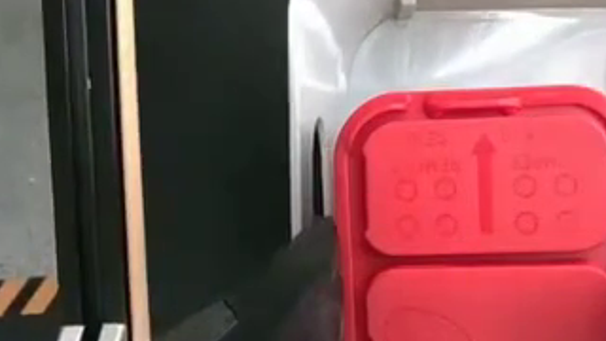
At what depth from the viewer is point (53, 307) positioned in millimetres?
203

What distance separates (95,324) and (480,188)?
5.81 inches

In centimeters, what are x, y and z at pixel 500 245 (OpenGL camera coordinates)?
(2.8, -1.1, -8.3)

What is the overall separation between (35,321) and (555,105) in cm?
17.5

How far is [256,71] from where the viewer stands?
0.620ft

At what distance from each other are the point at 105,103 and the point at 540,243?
146 millimetres

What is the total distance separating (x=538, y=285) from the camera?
3.19 inches

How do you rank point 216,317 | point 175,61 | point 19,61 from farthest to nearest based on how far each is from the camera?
point 19,61 > point 175,61 > point 216,317

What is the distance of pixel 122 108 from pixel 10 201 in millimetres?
865

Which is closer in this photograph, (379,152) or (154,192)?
(379,152)

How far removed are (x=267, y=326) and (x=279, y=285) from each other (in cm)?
1.1

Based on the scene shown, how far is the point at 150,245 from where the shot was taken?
0.20 meters

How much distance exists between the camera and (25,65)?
0.96 metres

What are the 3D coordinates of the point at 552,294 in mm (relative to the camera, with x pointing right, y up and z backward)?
(34, -17, -81)

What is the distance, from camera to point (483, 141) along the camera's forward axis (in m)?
0.08

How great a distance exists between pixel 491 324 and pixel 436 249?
0.042ft

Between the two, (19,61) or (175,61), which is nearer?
(175,61)

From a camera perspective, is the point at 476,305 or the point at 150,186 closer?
the point at 476,305

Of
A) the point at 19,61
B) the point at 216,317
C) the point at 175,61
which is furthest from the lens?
the point at 19,61

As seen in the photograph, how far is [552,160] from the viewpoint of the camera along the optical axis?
0.266 feet

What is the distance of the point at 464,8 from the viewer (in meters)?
0.18

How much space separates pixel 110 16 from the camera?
0.19 meters

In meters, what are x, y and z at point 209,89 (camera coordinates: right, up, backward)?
(-0.027, 0.024, -0.191)
